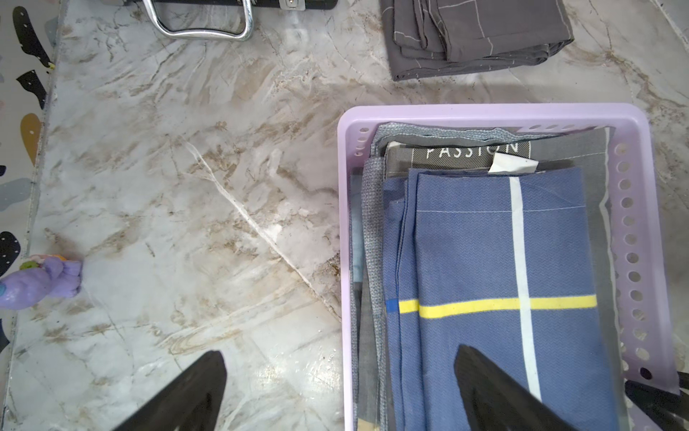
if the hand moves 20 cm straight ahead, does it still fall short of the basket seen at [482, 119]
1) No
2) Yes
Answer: 1) No
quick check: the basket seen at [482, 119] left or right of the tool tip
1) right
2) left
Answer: 1) right
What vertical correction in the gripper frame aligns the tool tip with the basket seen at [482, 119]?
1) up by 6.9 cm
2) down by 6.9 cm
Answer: 1) up by 6.9 cm
